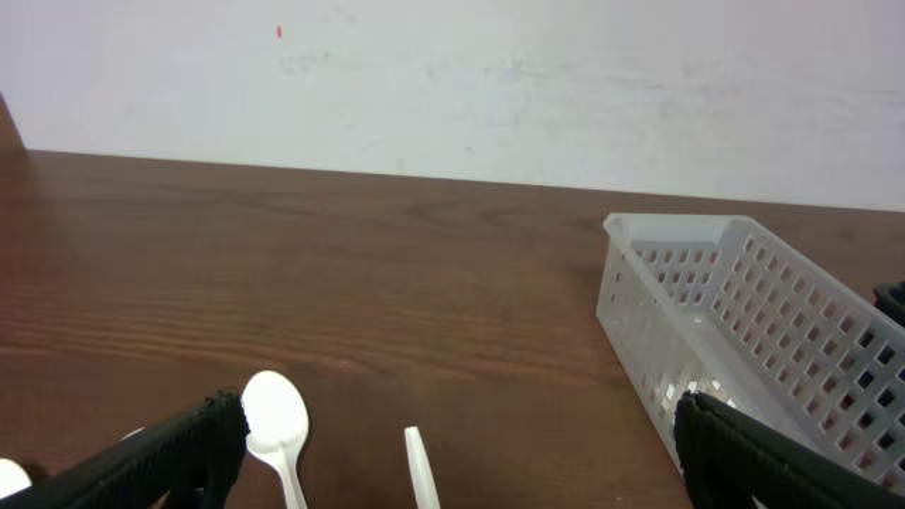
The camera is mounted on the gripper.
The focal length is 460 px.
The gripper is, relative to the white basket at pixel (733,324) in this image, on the left.
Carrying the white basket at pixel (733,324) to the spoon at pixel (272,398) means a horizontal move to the left in the frame.
